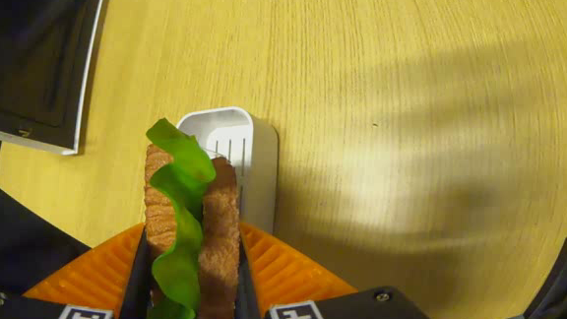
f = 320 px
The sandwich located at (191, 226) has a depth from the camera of 12 centimeters.
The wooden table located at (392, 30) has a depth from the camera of 21 centimeters.
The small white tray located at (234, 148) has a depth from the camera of 23 centimeters.
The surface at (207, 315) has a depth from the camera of 11 centimeters.
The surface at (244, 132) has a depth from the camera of 23 centimeters.
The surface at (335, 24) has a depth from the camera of 23 centimeters.
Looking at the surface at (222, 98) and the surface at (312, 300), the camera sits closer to the surface at (312, 300).
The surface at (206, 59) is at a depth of 27 centimeters.
